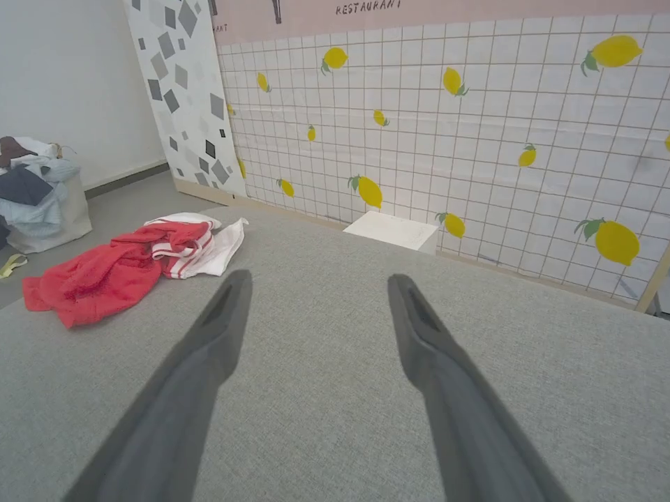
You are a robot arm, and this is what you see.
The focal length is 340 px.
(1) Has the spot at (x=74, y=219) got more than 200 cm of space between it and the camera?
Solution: no
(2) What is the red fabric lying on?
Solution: The red fabric is lying on the grey floor.
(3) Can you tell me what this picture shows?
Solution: An open gripper points across a grey floor with red and white fabric on it, a pile of clothes at the far left, and a white box by a tiled-pattern partition decorated with yellow lemons and the word "RESTAURANT".
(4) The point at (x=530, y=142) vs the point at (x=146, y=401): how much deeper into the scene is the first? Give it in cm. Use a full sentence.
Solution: The additional distance from the camera to the point at (x=530, y=142), beyond the point at (x=146, y=401), is 69.2 cm.
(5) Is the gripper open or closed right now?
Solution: It is open.
